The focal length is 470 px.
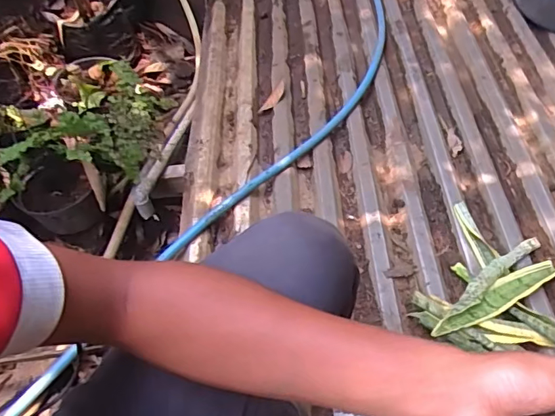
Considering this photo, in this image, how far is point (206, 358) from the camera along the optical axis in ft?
1.103

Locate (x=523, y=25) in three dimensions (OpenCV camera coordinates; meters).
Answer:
(0.645, -0.478, 1.167)

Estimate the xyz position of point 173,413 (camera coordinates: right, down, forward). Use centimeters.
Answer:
(-8.4, 16.9, 40.8)

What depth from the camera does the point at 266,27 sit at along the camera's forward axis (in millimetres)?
1278

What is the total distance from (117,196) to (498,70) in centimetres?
91.2

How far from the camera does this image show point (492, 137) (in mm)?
967

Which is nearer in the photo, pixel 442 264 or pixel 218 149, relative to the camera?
pixel 442 264

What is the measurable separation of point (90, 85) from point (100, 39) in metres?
0.189

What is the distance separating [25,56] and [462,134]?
3.315ft

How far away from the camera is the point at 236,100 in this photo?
1098 mm

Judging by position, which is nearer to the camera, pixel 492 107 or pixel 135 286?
pixel 135 286

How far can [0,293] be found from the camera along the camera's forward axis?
0.934 ft

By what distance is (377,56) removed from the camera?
3.776ft

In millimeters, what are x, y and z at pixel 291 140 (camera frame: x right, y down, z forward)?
(32, -149, 1034)

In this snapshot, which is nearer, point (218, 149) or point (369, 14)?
point (218, 149)

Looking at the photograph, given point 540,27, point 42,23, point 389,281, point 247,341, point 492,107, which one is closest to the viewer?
point 247,341

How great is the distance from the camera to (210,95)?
1.133m

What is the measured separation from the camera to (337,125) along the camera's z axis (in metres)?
1.036

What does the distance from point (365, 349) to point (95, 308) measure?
181mm

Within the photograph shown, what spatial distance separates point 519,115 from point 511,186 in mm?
199

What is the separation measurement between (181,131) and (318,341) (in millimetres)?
839

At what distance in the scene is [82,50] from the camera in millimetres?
1205

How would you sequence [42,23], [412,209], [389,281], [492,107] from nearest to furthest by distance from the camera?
1. [389,281]
2. [412,209]
3. [492,107]
4. [42,23]
